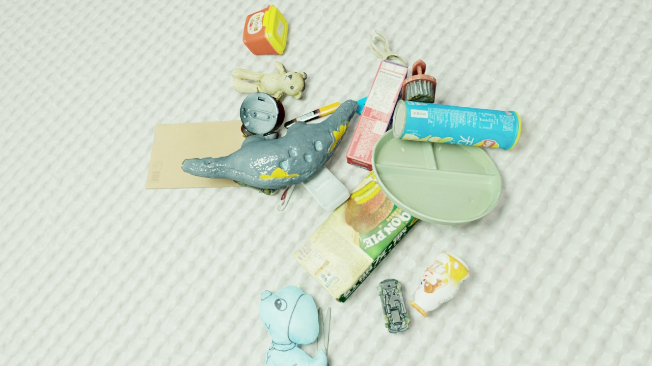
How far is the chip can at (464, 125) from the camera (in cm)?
82.5
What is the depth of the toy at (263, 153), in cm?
86.6
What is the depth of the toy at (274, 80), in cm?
97.4
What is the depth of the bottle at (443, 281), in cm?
76.7
